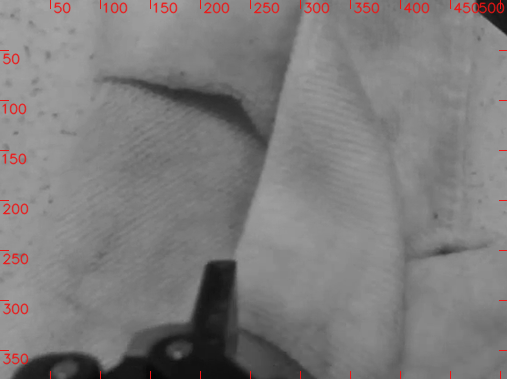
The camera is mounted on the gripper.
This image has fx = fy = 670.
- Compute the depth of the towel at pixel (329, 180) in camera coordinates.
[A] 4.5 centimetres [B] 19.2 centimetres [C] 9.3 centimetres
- [B]
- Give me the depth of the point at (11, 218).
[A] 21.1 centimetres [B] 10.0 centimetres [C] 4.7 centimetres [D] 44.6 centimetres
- [A]
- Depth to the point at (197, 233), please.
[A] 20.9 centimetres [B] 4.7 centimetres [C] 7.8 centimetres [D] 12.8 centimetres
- [A]
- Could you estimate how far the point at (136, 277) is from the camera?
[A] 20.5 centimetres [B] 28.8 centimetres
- [A]
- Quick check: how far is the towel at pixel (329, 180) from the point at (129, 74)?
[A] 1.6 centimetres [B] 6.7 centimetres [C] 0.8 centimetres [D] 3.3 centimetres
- [B]
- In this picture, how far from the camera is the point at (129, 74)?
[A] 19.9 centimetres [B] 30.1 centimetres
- [A]
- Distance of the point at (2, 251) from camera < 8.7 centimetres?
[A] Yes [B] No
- [B]
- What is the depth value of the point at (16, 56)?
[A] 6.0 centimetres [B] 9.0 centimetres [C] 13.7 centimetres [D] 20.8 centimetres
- [D]
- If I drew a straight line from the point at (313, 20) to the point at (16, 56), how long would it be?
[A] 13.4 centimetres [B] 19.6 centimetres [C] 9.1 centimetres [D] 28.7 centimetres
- [C]
